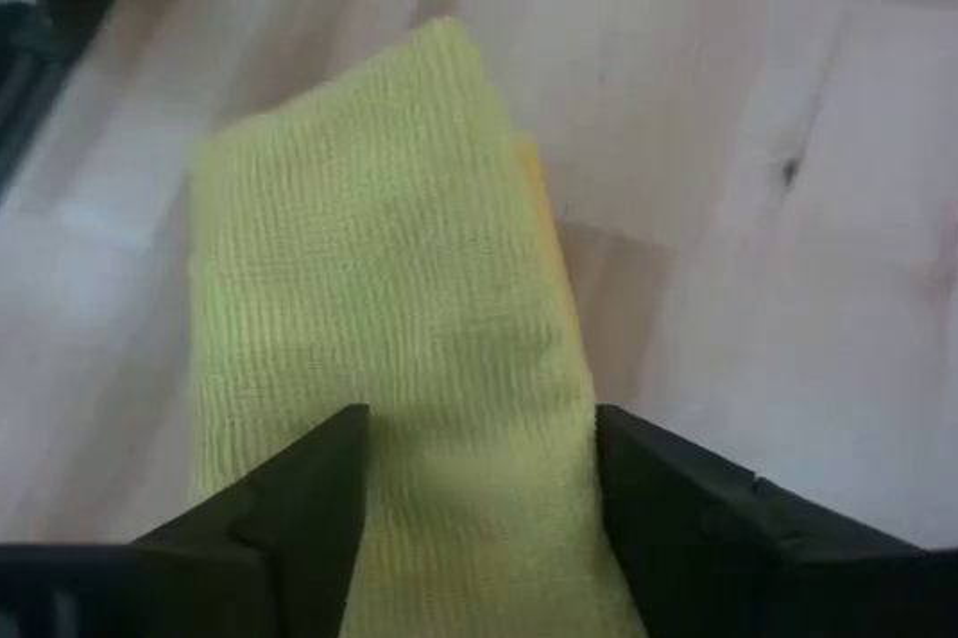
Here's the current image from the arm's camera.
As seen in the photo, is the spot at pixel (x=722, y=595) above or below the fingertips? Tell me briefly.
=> In the photo, the spot at pixel (x=722, y=595) is below the fingertips.
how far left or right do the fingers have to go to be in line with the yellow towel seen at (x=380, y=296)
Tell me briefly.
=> Roughly 0.7 inches left.
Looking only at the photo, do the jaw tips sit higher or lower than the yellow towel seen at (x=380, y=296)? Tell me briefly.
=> The jaw tips are lower in the photo.
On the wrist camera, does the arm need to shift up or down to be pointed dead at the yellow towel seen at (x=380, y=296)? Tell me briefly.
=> Move up in the image.
